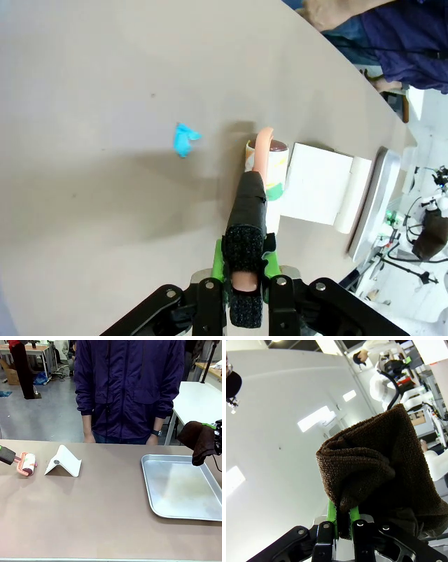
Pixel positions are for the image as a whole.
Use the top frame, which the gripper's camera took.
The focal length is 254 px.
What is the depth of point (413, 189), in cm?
294.0
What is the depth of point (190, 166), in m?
0.231
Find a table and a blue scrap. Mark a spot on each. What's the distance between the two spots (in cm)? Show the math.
Table: at (84, 106), depth ≈ 15.6 cm
Blue scrap: at (184, 139), depth ≈ 21.8 cm
Offset across the image ≈ 6.6 cm
Depth offset = 21.8 − 15.6 = 6.2 cm
Distance = √(offset across the image² + depth offset²) = √(6.6² + 6.2²) = 9.1 cm
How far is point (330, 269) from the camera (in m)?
0.618
